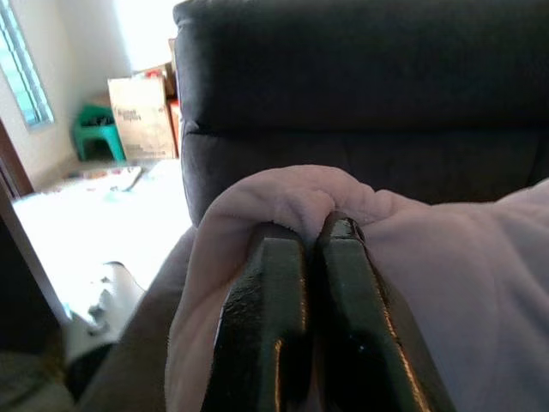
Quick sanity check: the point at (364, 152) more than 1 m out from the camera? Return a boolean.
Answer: False
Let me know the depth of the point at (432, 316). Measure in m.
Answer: 0.094 m
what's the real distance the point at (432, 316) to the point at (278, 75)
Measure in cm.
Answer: 47.2 cm
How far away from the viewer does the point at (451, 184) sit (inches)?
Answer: 21.1 in
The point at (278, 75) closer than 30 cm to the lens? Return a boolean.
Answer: False
